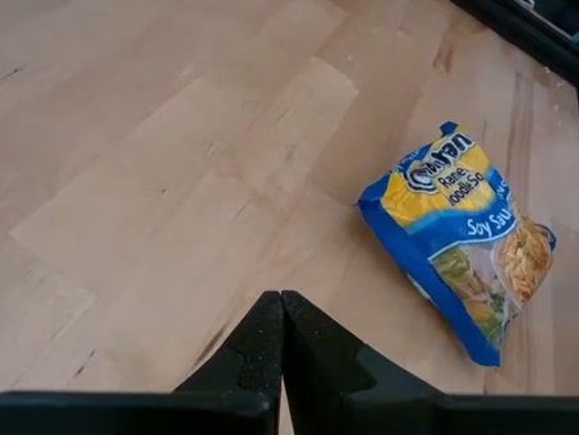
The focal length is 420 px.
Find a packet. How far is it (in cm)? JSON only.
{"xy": [472, 251], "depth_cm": 22.6}
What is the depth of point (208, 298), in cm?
19.5
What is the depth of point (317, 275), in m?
0.225
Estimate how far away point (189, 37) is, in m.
0.291
